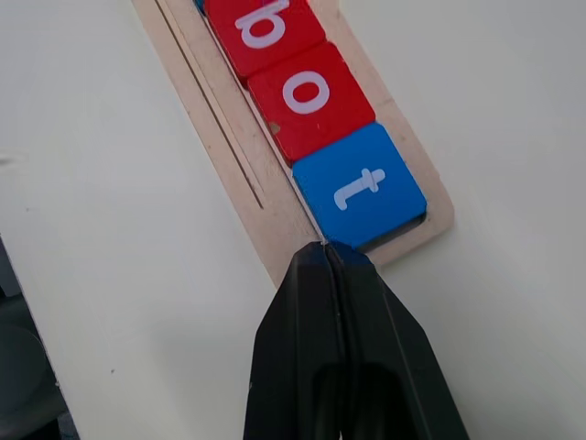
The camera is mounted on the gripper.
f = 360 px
I need to know which is nearer the camera, point <352, 404> or point <253, 301>.
point <352, 404>
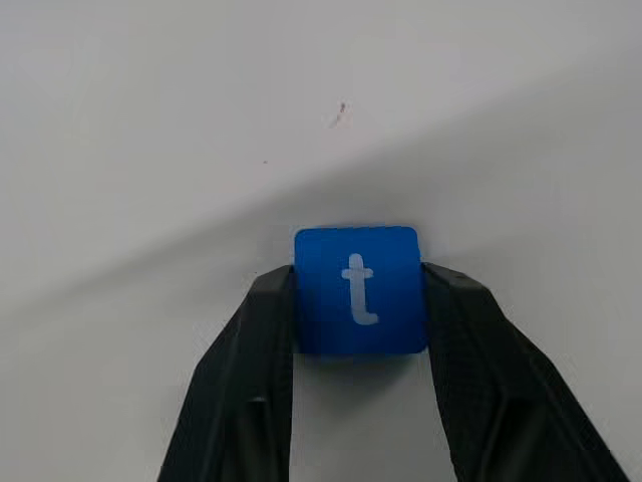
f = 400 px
I need to know which is nearer the camera, point <247, 237> or point <390, 311>.
point <390, 311>
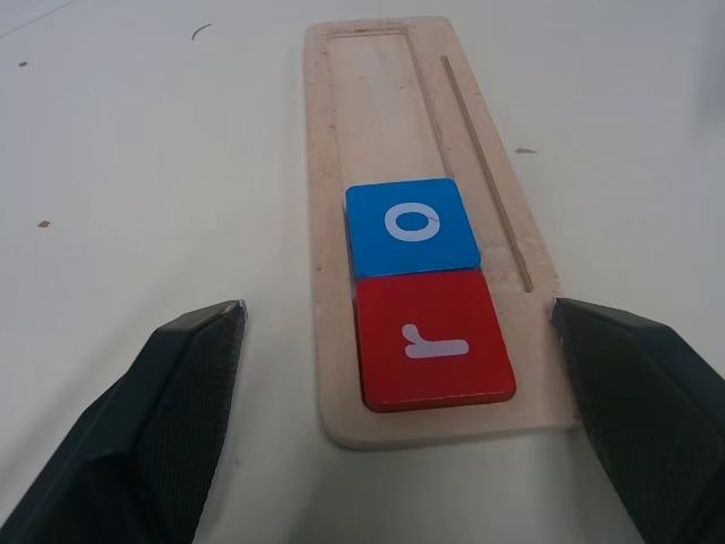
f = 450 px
I need to know which is nearer the camera, point <255, 326> or point <312, 481>.
point <312, 481>
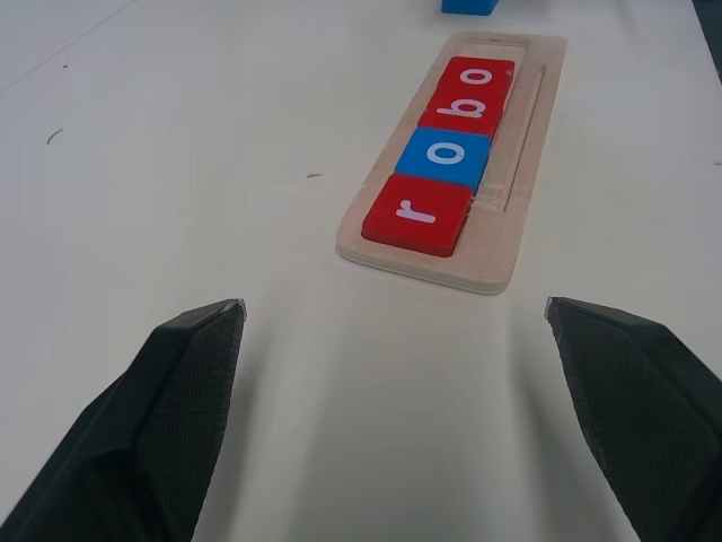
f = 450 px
I need to know which is nearer the camera, point <202, 333> or point <495, 129>.
point <202, 333>
